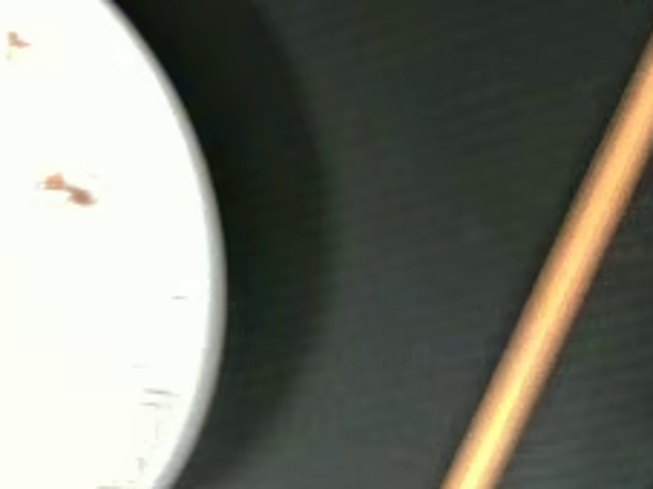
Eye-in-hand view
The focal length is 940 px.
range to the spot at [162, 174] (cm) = 24
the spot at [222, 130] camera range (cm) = 25
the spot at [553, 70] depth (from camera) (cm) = 22
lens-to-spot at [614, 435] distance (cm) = 23
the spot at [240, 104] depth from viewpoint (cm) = 24
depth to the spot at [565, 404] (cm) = 23
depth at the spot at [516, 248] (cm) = 23
